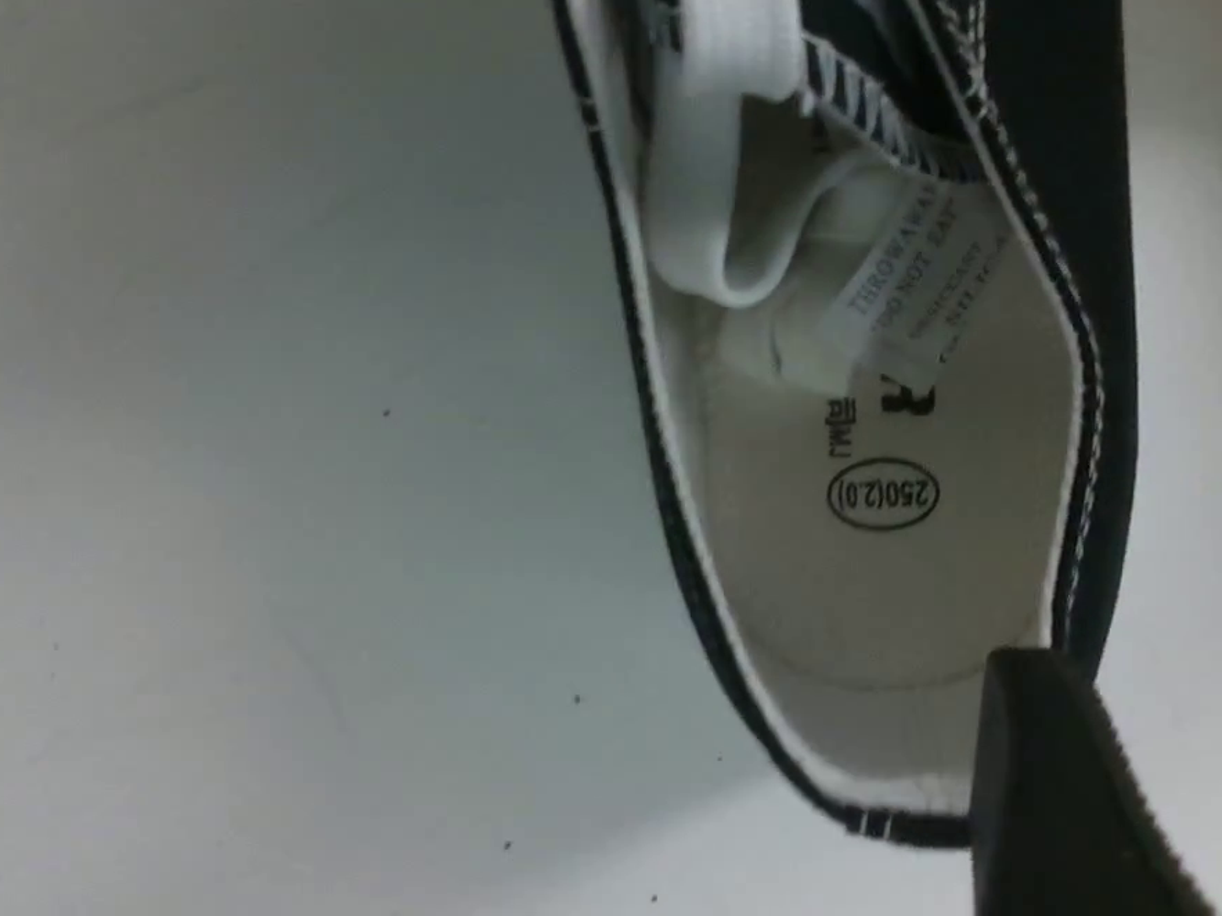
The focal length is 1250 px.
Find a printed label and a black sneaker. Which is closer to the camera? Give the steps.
Printed label: pixel (897, 316), depth ≈ 17.4 cm
Black sneaker: pixel (849, 90), depth ≈ 13.2 cm
Comparison: 13.2 < 17.4
Answer: black sneaker
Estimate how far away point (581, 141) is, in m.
0.21
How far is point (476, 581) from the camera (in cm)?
21.9
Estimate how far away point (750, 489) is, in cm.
20.0
